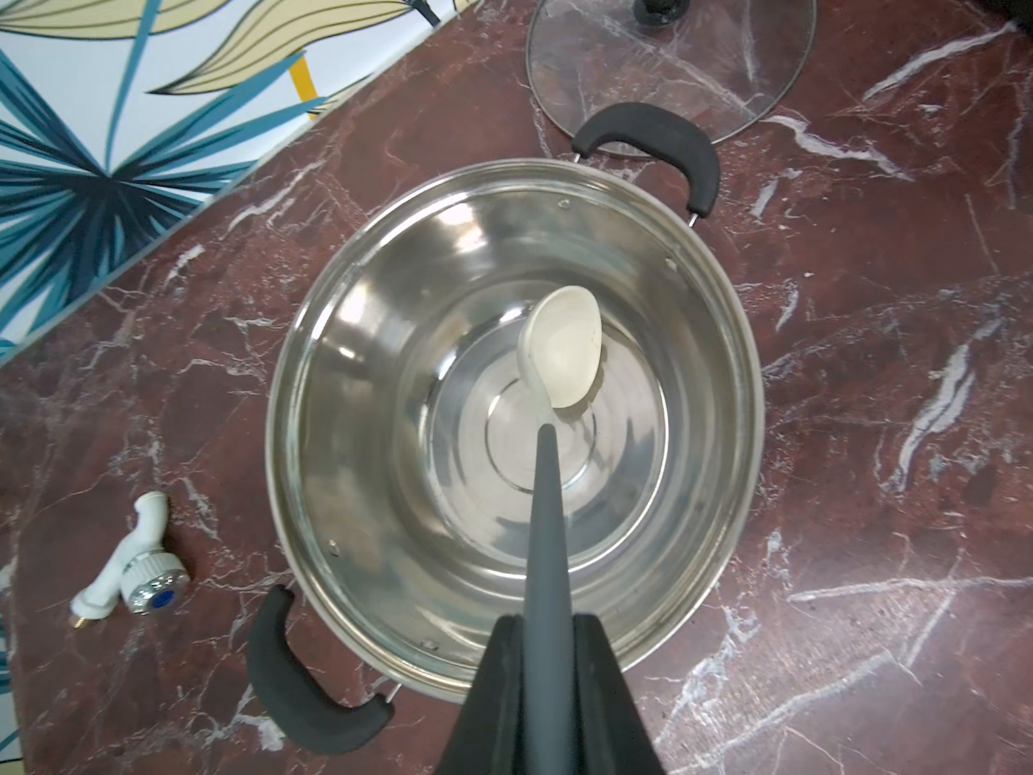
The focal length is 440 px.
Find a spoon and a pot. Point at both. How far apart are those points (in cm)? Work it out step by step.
Spoon: pixel (561, 334), depth ≈ 29.5 cm
Pot: pixel (401, 423), depth ≈ 31.0 cm
Offset across the image ≈ 12.7 cm
Depth offset = 31.0 - 29.5 = 1.5 cm
Distance = √(offset across the image² + depth offset²) = √(12.7² + 1.5²) = 12.8 cm
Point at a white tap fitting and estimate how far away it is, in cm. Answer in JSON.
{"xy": [143, 574], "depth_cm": 33.8}
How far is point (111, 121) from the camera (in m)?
0.391
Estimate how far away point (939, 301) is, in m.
0.299
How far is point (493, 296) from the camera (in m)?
0.318
